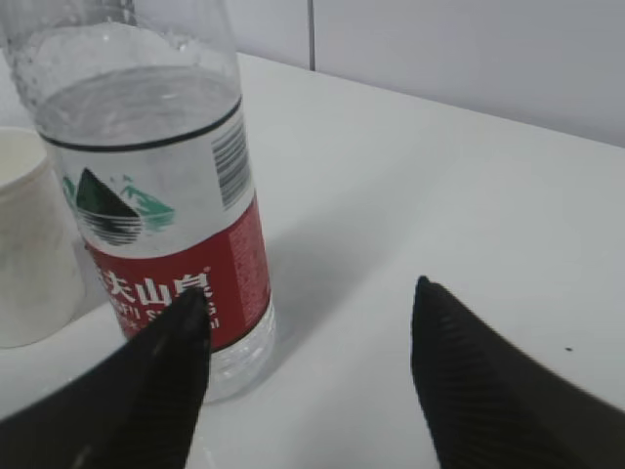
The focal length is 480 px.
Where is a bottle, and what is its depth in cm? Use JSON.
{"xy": [129, 87], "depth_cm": 12.4}
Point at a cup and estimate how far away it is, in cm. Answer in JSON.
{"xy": [42, 288], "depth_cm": 21.7}
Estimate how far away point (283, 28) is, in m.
0.515
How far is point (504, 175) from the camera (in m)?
0.337
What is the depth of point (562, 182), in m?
0.325
